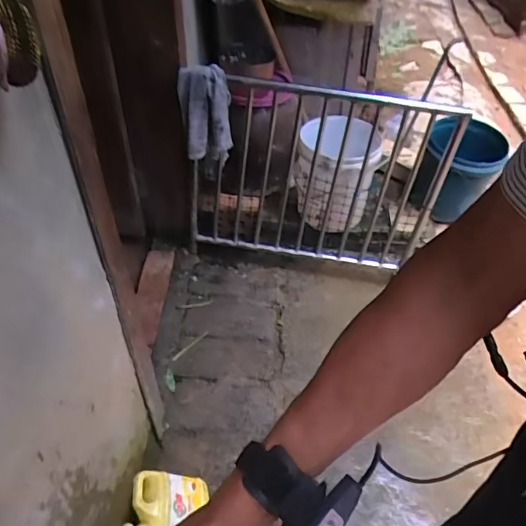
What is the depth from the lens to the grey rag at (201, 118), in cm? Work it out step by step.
Edge pixels: (199, 65), (215, 160)
Actual span across the line of sight: about 29.5 cm
Span in pixels = sqrt((215 - 199)^2 + (160 - 65)^2) = 96 px
Focal length: about 470 px
Distance = focal length * actual span / span in pixels = 470 * 29.5 / 96 = 144.4 cm
